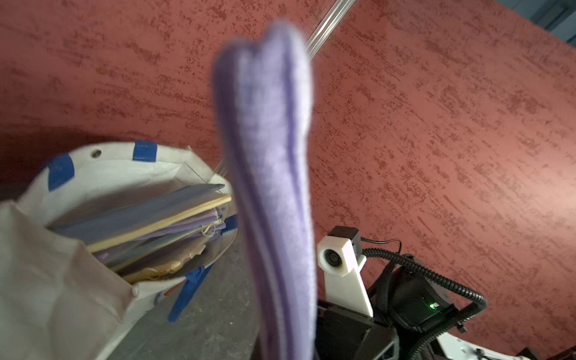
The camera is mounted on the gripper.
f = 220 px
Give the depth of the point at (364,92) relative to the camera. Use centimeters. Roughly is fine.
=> 70 cm
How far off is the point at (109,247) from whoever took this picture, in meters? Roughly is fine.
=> 0.28 m
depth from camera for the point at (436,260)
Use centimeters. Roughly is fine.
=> 66 cm
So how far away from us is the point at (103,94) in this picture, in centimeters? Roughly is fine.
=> 41 cm
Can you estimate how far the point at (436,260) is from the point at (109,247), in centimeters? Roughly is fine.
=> 76 cm
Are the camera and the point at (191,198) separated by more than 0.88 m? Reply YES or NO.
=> NO
